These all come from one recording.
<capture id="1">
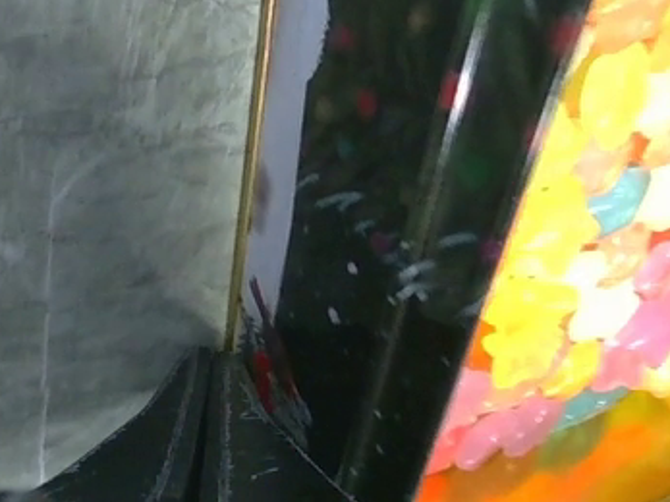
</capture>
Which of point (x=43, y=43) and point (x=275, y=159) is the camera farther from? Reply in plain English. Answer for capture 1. Point (x=275, y=159) is the farther one.
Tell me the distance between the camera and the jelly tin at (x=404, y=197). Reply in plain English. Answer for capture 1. Roughly 3.9in from the viewpoint.
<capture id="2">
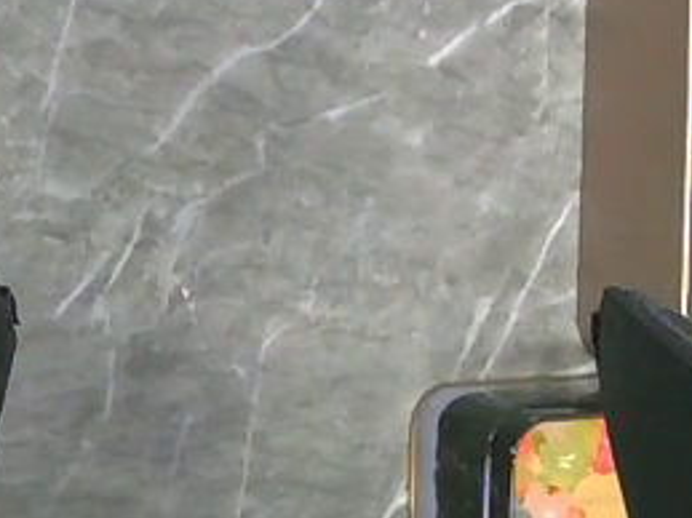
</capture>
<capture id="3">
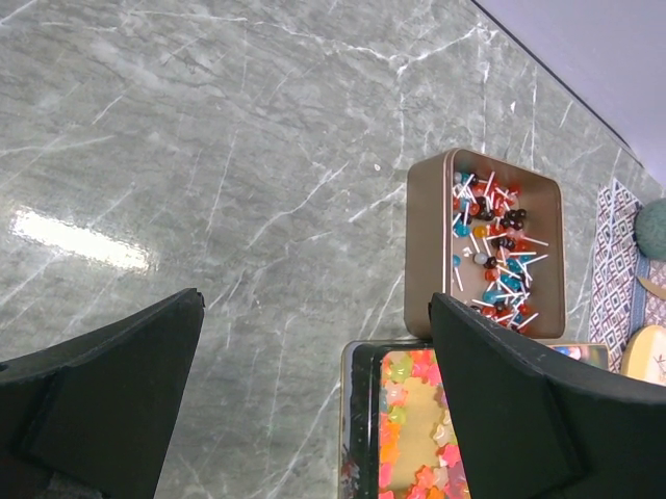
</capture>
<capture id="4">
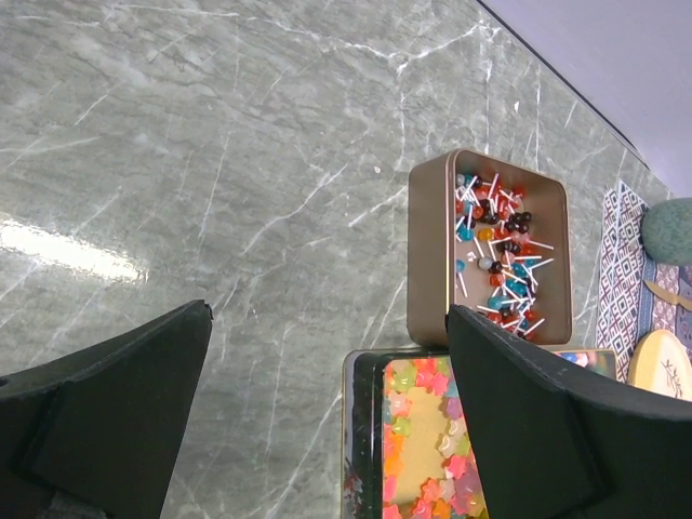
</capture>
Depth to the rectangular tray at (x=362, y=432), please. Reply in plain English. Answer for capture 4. Its depth is about 13.1in.
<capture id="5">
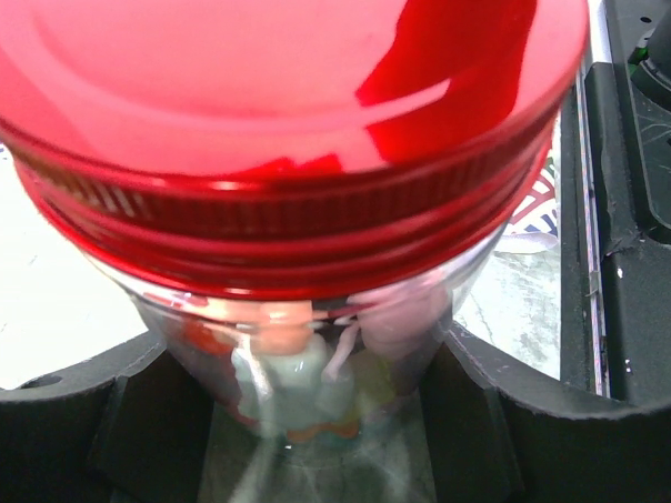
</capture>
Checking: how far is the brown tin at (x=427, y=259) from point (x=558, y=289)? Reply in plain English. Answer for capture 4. About 7.3in, straight-line.
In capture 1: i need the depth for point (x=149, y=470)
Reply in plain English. Roughly 3.3in from the viewpoint.
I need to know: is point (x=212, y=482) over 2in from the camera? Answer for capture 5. Yes
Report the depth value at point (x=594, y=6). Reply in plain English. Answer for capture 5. 10.3in or so.
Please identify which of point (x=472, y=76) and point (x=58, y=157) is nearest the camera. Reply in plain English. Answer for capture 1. Point (x=472, y=76), it seems.
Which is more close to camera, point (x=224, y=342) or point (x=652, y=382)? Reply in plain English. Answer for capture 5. Pretty sure it's point (x=224, y=342).
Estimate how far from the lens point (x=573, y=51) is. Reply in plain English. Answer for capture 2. Point (x=573, y=51) sits about 15.2in away.
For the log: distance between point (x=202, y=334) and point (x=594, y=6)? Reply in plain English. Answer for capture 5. Approximately 12.2in.
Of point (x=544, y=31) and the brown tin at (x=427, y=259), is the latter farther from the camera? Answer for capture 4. No
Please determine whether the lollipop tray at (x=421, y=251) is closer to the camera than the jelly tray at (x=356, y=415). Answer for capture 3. No
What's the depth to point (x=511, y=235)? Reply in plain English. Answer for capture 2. Looks like 14.8in.
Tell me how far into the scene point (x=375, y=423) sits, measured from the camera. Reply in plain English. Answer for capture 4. Close to 12.7in.
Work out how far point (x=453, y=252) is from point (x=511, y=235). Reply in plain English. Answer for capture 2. Straight line: 1.0in.
